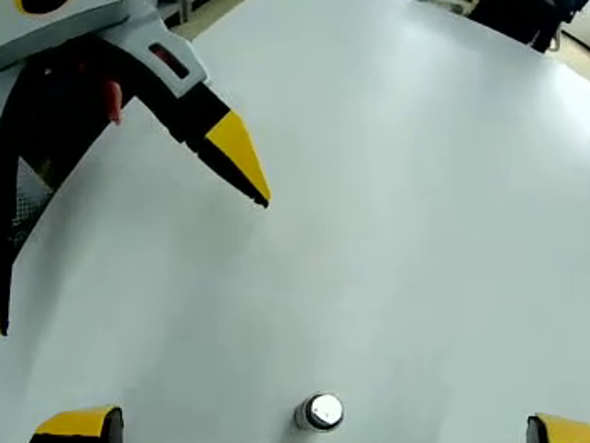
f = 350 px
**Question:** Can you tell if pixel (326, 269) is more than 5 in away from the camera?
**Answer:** yes

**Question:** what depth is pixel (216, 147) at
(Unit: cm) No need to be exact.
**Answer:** 16 cm

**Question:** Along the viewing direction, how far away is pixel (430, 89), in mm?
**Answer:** 339 mm

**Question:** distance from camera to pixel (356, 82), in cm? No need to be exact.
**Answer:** 33 cm

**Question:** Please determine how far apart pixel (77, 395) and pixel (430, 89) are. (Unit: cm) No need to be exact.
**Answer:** 40 cm

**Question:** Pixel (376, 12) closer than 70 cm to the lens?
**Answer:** yes

